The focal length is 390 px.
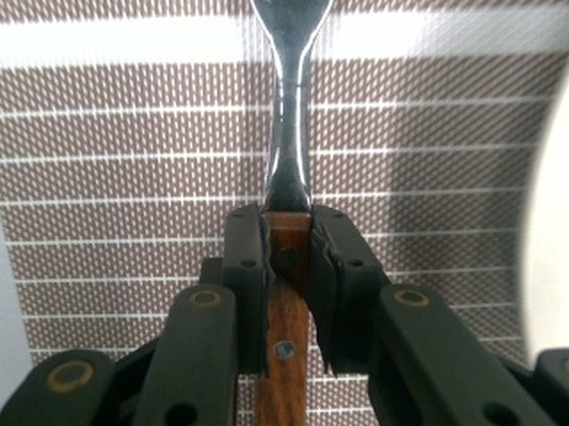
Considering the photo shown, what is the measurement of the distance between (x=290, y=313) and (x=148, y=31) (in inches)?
3.19

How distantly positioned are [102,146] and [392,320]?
0.291 feet

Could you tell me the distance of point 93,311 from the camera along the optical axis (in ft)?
0.400

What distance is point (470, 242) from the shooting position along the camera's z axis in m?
0.124

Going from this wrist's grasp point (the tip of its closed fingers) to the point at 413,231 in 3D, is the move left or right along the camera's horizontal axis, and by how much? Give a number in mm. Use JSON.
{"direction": "right", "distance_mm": 40}

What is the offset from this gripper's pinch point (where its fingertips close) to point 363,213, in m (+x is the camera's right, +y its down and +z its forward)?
(0.025, -0.006, 0.006)

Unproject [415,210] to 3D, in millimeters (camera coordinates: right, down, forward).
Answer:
(39, -1, 120)

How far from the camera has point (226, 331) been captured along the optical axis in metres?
0.061

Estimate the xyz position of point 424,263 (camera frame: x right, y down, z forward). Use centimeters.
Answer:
(4.3, 1.6, 12.5)

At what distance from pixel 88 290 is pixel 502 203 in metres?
0.131

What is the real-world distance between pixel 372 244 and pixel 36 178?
103 mm

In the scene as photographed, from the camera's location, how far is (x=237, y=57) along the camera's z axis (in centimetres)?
10.3

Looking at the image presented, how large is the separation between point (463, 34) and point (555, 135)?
4.0 centimetres

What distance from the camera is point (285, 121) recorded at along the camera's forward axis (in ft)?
0.300

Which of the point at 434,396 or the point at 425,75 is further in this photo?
the point at 425,75

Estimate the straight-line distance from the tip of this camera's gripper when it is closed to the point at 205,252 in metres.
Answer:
0.025

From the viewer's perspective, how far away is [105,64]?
10.0 cm

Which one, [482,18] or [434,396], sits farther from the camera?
[482,18]

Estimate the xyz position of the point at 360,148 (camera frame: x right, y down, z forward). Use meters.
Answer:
(0.021, -0.019, 0.113)

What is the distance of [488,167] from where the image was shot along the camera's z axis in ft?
0.387

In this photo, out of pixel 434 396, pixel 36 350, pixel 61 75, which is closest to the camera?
pixel 434 396

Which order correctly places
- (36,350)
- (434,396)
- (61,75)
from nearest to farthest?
1. (434,396)
2. (61,75)
3. (36,350)

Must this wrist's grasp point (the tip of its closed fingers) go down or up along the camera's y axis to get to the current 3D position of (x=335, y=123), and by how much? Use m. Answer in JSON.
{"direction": "up", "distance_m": 0.032}

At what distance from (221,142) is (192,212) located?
0.074 ft

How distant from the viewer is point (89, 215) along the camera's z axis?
0.112 meters

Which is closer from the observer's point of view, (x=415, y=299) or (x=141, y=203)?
(x=415, y=299)

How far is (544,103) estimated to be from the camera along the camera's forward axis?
4.49 inches
